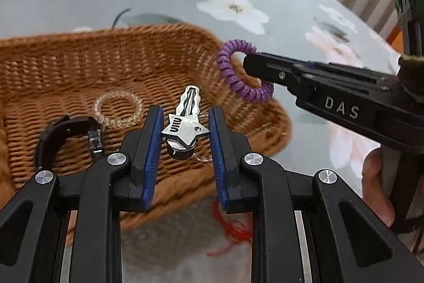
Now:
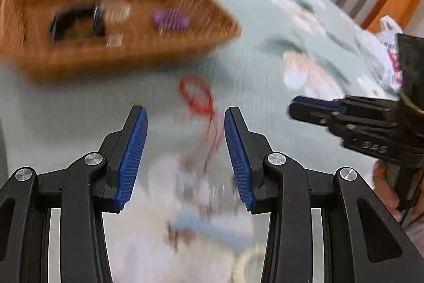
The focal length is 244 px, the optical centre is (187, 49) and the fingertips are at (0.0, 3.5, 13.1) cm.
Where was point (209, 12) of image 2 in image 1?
[246, 96]
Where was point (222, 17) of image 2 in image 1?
[265, 107]
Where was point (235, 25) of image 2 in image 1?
[283, 122]
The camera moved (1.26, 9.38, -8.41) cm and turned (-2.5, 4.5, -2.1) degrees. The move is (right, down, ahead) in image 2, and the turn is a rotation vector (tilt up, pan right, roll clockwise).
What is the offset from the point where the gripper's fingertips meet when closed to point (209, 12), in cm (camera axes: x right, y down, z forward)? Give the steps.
In image 1: (246, 96)
Lens distortion: small
With the camera's turn undone = (246, 96) rotated by (2.5, -4.5, 2.1) degrees = (224, 86)
Parallax in y = 86 − 12 = 74 px
Pixels from centre = 86 − 49 = 37 px
Depth = (focal length × move down − pixels from centre × move ahead) / parallax = (244 × 9.38 − 37 × (-8.41)) / 74 = (2288.72 − (-311.17)) / 74 = 2599.89 / 74 = 35.1 cm
Right of the camera = (x − centre x) × depth / focal length = (209 − 187) × 35.1 / 244 = 3.2 cm
Down from the camera = (y − centre y) × depth / focal length = (12 − 49) × 35.1 / 244 = -5.3 cm
From the fingertips = (right, down, depth) − fingertips = (3.2, -5.3, 35.1) − (0.0, 3.5, 13.1) = (3.2, -8.8, 22.0) cm
Would closing now pinch that exact spot? no
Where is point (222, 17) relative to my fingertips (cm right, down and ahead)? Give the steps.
In image 1: (265, 107)
Lens distortion: small
With the camera's turn undone = (265, 107) rotated by (2.5, -4.5, 2.1) degrees = (242, 97)
Parallax in y = 97 − 17 = 80 px
Pixels from centre = 97 − 49 = 48 px
Depth = (focal length × move down − pixels from centre × move ahead) / parallax = (244 × 9.38 − 48 × (-8.41)) / 80 = (2288.72 − (-403.68)) / 80 = 2692.4 / 80 = 33.7 cm
Right of the camera = (x − centre x) × depth / focal length = (222 − 187) × 33.7 / 244 = 4.8 cm
Down from the camera = (y − centre y) × depth / focal length = (17 − 49) × 33.7 / 244 = -4.4 cm
From the fingertips = (right, down, depth) − fingertips = (4.8, -4.4, 33.7) − (0.0, 3.5, 13.1) = (4.8, -7.9, 20.6) cm
Would closing now pinch that exact spot? no
